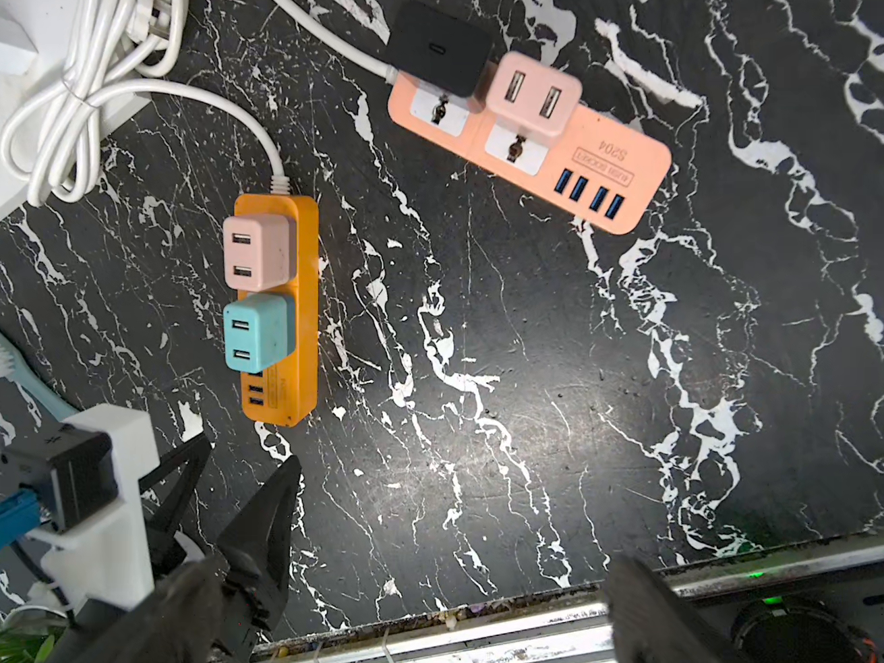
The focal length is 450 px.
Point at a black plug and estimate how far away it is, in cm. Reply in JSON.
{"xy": [438, 48], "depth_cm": 21.2}
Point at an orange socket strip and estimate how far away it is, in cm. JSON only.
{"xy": [285, 385], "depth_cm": 33.4}
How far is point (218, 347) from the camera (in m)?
0.378
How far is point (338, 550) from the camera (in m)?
0.397
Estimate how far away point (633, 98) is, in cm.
26.5
